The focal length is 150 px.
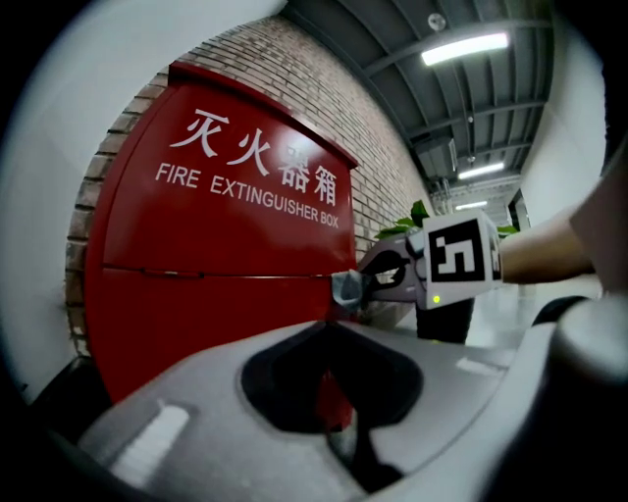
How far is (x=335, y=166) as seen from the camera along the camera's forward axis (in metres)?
0.250

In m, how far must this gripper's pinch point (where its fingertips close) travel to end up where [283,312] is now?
0.068

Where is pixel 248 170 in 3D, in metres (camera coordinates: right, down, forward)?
(-0.077, -0.085, 0.141)

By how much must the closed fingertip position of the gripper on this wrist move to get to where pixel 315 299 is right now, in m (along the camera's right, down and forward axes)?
(-0.014, 0.013, 0.077)

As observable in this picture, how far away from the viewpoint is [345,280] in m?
0.221

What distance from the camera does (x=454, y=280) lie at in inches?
3.93

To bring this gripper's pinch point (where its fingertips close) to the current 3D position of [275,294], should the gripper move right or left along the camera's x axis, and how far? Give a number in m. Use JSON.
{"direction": "left", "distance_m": 0.055}

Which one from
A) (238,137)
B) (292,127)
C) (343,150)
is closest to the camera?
(238,137)

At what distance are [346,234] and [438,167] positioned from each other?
3.700 meters

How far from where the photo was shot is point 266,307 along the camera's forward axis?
0.142 m

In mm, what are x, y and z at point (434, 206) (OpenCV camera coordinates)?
(3361, -1253, 3649)

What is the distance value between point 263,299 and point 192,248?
81mm

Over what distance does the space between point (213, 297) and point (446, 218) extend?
0.223 m

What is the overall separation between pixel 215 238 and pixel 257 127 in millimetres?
148

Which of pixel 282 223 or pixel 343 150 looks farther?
pixel 343 150

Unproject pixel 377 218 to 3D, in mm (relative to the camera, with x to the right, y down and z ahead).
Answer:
(325, -174, 800)

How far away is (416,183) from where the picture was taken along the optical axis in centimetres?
210.8

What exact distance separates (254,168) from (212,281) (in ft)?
0.411

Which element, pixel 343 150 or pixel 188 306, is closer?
pixel 188 306

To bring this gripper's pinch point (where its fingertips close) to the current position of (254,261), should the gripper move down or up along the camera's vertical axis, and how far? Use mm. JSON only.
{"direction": "up", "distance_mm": 41}

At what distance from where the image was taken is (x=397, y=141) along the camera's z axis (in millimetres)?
1700

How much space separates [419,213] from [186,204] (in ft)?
1.895

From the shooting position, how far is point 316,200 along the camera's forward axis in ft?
0.679

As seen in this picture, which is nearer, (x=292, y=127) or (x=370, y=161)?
(x=292, y=127)

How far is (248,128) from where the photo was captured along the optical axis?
0.461 feet

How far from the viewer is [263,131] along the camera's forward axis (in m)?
0.154

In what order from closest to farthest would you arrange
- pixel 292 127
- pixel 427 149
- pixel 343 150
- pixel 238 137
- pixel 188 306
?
pixel 188 306 < pixel 238 137 < pixel 292 127 < pixel 343 150 < pixel 427 149
